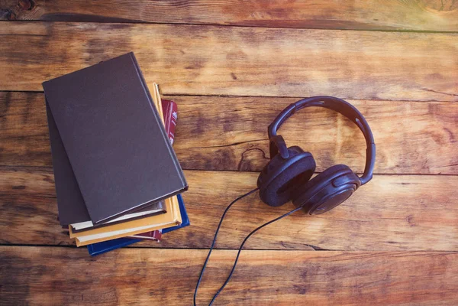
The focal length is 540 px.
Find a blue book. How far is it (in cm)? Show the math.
Position in the image: (130, 241)
Endpoints: (89, 253), (187, 213)
Size in the image = √((187 − 89)² + (253 − 213)²) = 106 px
Actual size ≈ 16.0 cm
Distance from the camera = focal length × actual size / size in the image = 540 × 16.0 / 106 = 81.5 cm
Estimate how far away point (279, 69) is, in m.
0.906
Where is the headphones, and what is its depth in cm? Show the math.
Position in the image: (303, 164)
Endpoints: (268, 204), (362, 117)
Size in the image = √((362 − 268)² + (204 − 117)²) = 128 px
Actual size ≈ 18.3 cm
Distance from the camera = focal length × actual size / size in the image = 540 × 18.3 / 128 = 77.2 cm
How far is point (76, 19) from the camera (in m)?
0.919
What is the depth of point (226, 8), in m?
0.930
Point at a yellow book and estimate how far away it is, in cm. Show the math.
Position in the image: (131, 226)
Endpoints: (70, 237), (180, 213)
Size in the image = √((180 − 70)² + (237 − 213)²) = 113 px
Actual size ≈ 15.6 cm
Distance from the camera = focal length × actual size / size in the image = 540 × 15.6 / 113 = 74.5 cm
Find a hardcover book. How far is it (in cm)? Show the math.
Position in the image: (111, 140)
Endpoints: (87, 68), (136, 210)
Size in the image = √((136 − 87)² + (210 − 68)²) = 150 px
Actual size ≈ 20.2 cm
Distance from the camera = focal length × actual size / size in the image = 540 × 20.2 / 150 = 72.7 cm
